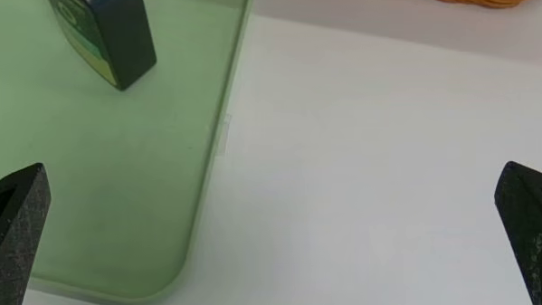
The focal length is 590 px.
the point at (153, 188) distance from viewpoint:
37.5 cm
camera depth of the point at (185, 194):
37.5 cm
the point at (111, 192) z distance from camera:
37.2 cm
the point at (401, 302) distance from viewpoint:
35.7 cm
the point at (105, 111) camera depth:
39.5 cm
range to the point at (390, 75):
42.0 cm
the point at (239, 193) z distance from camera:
37.9 cm
